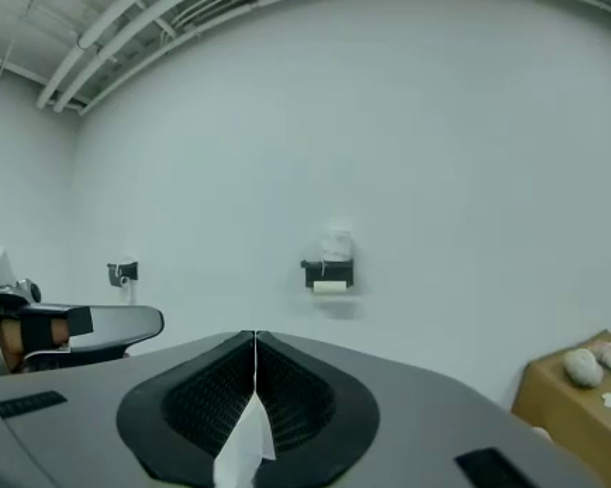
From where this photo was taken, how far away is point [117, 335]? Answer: The camera is 0.112m from point [117, 335].
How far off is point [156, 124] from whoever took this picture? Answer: Its depth is about 0.928m.
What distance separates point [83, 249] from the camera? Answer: Point [83, 249] sits about 1.072m away.
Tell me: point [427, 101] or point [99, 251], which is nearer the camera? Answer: Point [427, 101] is nearer.
